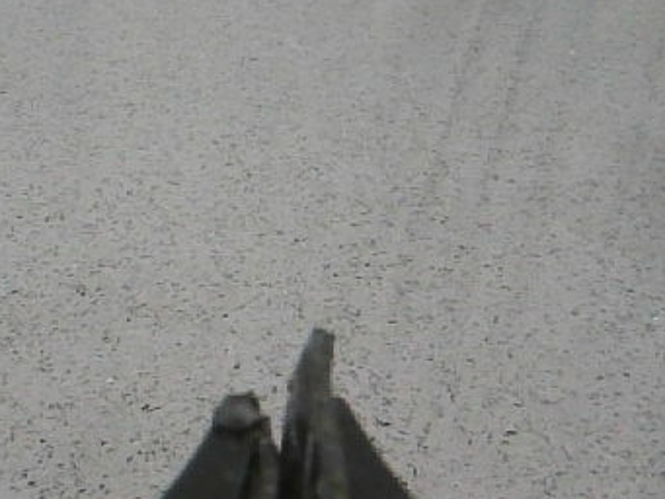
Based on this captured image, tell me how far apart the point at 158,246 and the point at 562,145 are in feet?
0.799

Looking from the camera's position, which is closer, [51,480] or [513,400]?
[51,480]

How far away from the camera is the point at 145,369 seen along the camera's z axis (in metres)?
0.379

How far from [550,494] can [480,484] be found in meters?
0.024

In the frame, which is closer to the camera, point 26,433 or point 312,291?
point 26,433

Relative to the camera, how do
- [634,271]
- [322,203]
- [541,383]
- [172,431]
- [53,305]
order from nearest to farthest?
1. [172,431]
2. [541,383]
3. [53,305]
4. [634,271]
5. [322,203]

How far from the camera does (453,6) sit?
72.8 cm

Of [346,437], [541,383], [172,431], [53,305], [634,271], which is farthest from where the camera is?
[634,271]

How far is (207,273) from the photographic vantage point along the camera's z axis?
17.08 inches

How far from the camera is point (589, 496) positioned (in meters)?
0.338

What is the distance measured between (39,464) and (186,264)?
130mm

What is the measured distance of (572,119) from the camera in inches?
22.78

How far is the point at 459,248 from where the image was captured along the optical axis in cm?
46.0

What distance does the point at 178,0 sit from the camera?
0.718 metres

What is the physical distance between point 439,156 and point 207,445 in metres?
0.440

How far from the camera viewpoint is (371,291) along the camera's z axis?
428mm

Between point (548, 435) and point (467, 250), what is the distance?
0.121m

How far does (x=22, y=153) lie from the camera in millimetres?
518

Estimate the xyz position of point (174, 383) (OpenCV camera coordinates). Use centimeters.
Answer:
(-6.2, 5.3, 37.4)

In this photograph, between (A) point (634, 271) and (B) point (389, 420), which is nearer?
(B) point (389, 420)

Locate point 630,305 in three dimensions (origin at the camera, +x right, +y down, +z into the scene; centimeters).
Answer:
(13.1, 2.4, 42.8)

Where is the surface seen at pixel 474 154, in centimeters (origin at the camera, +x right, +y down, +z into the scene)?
(7.9, -5.3, 53.7)

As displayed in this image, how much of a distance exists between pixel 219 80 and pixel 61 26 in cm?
14.2
